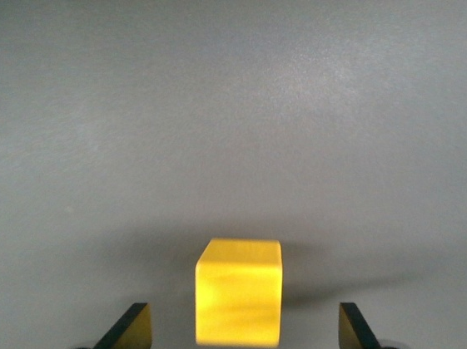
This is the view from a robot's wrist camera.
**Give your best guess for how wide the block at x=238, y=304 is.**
4.7 cm

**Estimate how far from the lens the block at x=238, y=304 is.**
17.3 cm

